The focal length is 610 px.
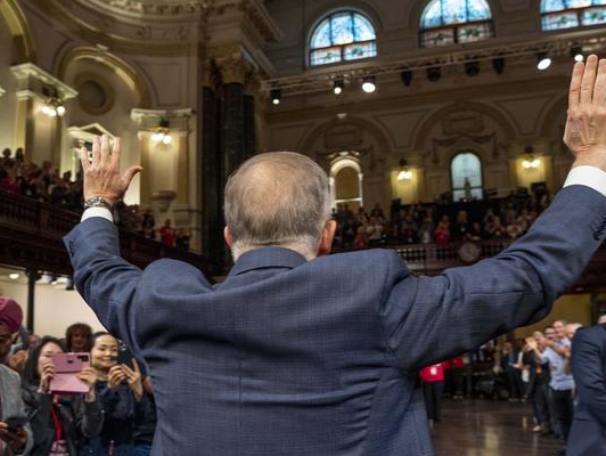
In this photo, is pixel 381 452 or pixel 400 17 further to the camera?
pixel 400 17

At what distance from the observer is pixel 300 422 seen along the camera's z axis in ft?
3.69

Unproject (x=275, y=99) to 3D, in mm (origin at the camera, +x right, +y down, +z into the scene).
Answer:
(-929, -4281, 20389)

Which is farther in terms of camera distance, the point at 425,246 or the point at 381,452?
the point at 425,246

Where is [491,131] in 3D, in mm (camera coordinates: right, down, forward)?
(6736, -3435, 21612)

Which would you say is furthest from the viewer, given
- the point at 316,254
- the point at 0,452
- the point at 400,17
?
the point at 400,17

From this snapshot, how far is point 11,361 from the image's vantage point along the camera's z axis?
5336mm

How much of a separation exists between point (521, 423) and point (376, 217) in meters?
9.34

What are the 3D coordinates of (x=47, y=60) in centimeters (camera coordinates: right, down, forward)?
(-648, -422, 1557)

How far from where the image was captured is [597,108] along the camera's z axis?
4.30ft

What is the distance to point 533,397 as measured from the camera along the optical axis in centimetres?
986

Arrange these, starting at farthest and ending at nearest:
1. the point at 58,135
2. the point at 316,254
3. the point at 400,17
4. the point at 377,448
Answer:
the point at 400,17, the point at 58,135, the point at 316,254, the point at 377,448

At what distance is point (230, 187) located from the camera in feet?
4.50

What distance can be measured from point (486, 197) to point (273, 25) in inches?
361

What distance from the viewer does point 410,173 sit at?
22.0 m

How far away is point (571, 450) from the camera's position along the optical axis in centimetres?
336

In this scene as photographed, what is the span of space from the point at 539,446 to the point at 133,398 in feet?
20.6

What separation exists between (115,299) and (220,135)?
17.7 m

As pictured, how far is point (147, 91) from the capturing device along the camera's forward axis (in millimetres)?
18463

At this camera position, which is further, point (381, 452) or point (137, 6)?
point (137, 6)

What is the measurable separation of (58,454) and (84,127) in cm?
1431

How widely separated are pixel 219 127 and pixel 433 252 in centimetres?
760

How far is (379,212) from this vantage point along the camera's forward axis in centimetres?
1931
